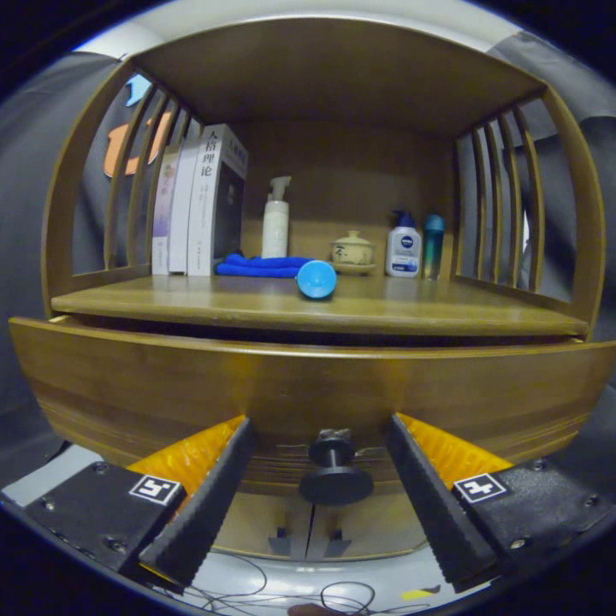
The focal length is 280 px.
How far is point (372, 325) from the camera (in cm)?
16.2
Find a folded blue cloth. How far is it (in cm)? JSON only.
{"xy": [259, 266], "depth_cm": 37.9}
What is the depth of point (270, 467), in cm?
15.5
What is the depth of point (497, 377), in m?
0.14
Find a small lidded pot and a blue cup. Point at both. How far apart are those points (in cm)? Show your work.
Small lidded pot: pixel (353, 249), depth ≈ 44.3 cm
Blue cup: pixel (316, 280), depth ≈ 21.8 cm
Gap across the image ≈ 10.5 cm
Depth gap = 44.3 − 21.8 = 22.5 cm
Distance = √(gap across the image² + depth gap²) = √(10.5² + 22.5²) = 24.8 cm
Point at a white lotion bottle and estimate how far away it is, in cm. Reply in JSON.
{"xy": [403, 245], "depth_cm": 47.0}
